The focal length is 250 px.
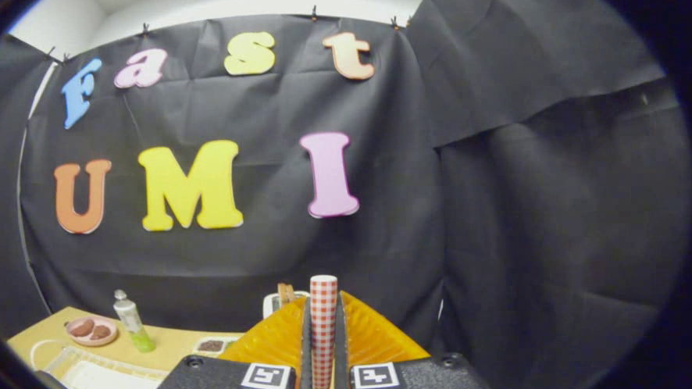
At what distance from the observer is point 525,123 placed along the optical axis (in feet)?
1.550

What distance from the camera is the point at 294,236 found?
73.7cm

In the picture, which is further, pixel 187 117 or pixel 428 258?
pixel 428 258

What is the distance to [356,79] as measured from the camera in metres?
0.826

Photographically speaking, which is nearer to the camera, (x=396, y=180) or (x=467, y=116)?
(x=467, y=116)

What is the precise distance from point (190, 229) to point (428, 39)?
3.739ft

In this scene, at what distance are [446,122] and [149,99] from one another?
40.66 inches

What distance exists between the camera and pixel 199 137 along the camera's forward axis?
26.35 inches

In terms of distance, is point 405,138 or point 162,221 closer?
point 162,221

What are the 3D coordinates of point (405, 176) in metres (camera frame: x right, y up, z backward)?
(0.204, 0.069, -0.841)

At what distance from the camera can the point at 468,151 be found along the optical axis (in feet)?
2.325

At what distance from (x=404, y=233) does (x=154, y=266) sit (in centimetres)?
84.3

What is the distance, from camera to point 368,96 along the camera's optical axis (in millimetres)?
819

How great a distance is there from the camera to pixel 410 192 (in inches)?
32.93

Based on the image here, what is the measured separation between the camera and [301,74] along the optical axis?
2.547ft

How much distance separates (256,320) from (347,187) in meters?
0.581

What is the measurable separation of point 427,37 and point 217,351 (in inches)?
53.93

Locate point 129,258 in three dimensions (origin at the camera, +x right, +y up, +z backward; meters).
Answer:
(-0.706, -0.243, -0.565)

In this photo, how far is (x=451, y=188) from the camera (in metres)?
0.809

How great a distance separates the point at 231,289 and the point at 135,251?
0.361m

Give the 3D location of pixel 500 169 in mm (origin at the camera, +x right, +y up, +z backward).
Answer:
(419, 77, -585)
